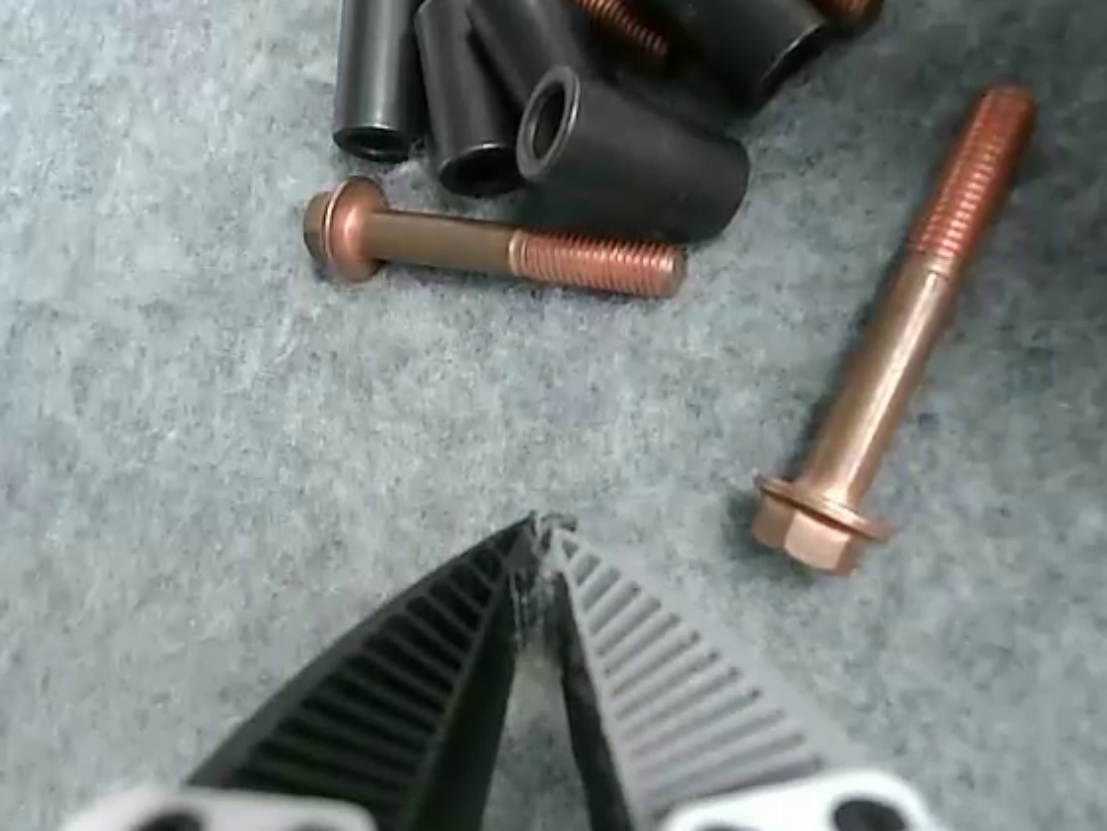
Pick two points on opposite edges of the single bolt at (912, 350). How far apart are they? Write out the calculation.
True size: about 6.3 cm
Edge pixels: (793, 557), (1011, 179)
Apparent size = sqrt((1011 - 793)^2 + (557 - 179)^2) = 436 px
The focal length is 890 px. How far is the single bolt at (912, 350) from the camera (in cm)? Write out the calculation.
Distance from the camera = focal length * true size / apparent size = 890 * 6.3 / 436 = 12.9 cm
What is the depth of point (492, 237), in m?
0.16
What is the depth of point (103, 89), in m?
0.23
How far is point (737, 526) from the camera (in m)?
0.14
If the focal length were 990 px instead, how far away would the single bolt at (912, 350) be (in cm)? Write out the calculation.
Distance from the camera = focal length * true size / apparent size = 990 * 6.3 / 436 = 14.3 cm
